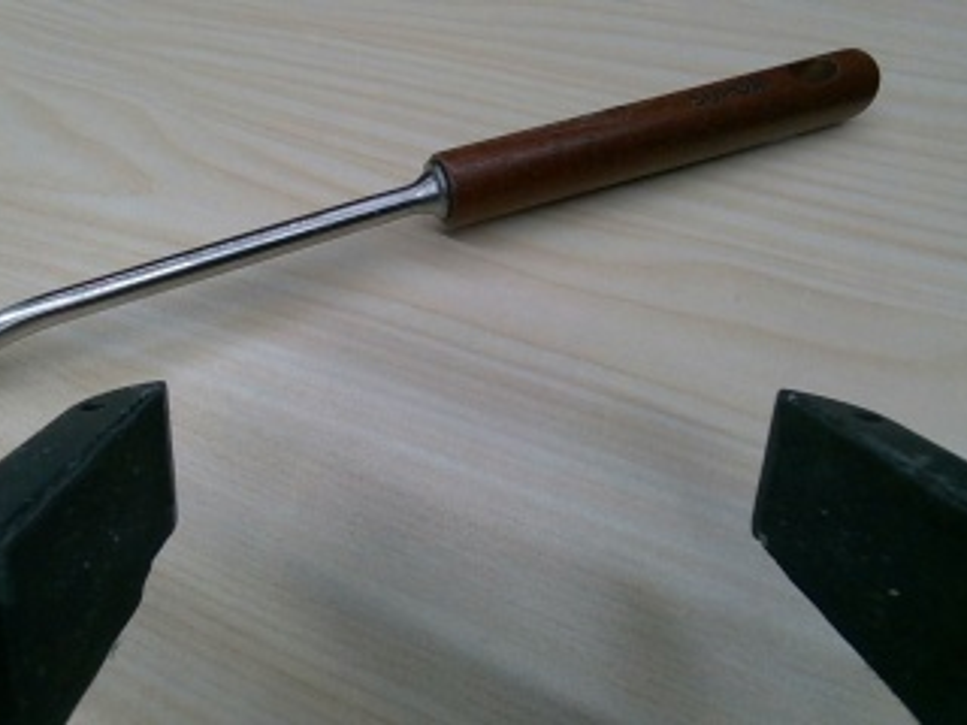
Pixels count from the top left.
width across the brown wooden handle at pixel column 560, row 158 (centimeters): 1.6
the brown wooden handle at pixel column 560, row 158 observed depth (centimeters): 15.5
